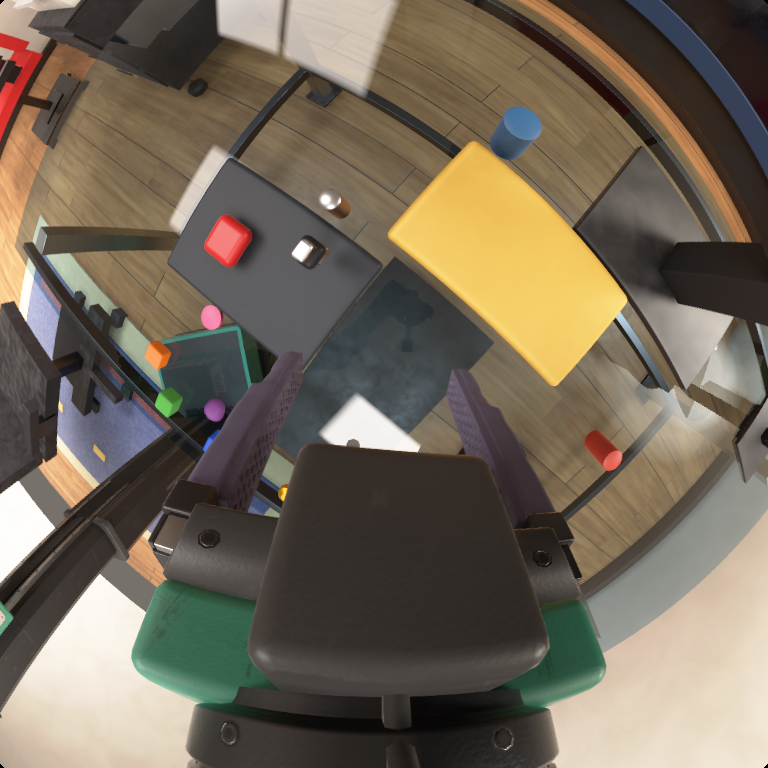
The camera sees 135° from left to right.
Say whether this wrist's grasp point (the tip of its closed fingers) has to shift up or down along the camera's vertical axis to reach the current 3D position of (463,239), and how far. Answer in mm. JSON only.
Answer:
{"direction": "up", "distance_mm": 143}

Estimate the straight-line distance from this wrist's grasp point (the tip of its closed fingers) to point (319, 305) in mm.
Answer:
203

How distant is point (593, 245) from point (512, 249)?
4.20 inches

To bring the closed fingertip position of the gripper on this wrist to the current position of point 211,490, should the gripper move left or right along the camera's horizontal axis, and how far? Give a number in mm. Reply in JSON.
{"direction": "left", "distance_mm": 40}

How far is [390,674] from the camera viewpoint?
0.070ft

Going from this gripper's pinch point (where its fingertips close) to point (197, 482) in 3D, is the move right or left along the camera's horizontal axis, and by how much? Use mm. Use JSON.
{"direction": "left", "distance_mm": 46}

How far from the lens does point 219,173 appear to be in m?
0.297

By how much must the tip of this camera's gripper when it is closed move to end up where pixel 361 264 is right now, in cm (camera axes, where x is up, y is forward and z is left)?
(12.0, 15.7, 2.0)

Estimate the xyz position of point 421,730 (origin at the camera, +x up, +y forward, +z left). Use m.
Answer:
(-0.037, 0.020, -0.004)

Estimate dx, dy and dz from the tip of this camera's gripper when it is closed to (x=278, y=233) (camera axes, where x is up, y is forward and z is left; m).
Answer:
(0.161, 0.151, 0.112)

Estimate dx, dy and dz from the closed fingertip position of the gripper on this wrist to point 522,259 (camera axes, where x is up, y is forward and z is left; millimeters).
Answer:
(126, 136, -149)

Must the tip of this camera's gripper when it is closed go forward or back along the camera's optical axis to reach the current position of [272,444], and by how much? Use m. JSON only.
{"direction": "back", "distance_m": 0.053}

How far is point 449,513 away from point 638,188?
455 millimetres

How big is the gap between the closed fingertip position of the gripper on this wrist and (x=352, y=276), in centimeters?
19.7

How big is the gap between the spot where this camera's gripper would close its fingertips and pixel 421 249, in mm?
199

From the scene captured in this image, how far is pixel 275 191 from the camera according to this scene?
0.303m

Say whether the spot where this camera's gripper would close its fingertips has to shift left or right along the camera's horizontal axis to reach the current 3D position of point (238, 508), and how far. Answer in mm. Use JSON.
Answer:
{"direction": "left", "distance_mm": 36}

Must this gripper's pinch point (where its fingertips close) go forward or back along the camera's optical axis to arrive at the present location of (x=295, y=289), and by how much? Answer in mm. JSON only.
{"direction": "forward", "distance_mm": 170}

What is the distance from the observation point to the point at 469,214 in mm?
295

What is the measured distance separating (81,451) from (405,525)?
102.60 inches
